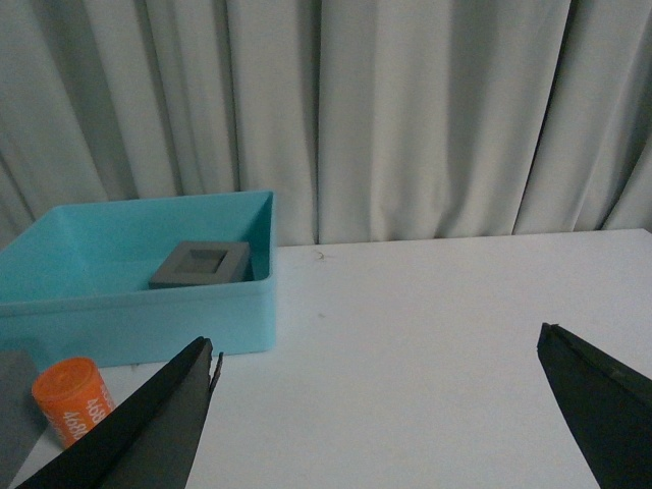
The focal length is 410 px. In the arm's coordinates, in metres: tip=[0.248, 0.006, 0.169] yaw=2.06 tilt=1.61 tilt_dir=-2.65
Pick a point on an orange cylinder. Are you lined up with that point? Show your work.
Orange cylinder: at (71, 394)
Where the gripper would land if lowered straight down: below the image
Gap right in the image ≈ -0.212 m
Gap up in the image ≈ 0.145 m
Image right, in the arm's axes = (cos(yaw), sin(yaw)) = (cos(2.06), sin(2.06)) = (-0.470, 0.883)
Image up, in the arm's axes = (-sin(yaw), cos(yaw)) = (-0.883, -0.470)
Move = gap right × image right + gap up × image up = -0.212 × (-0.470, 0.883) + 0.145 × (-0.883, -0.470) = (-0.028, -0.255) m
New position = tip + move = (0.248, 0.006) + (-0.028, -0.255) = (0.220, -0.249) m
Distance to move = √((-0.028)² + (-0.255)²) = 0.257 m
Lined up (within 0.02 m)? 0.257 ≥ 0.02, so no
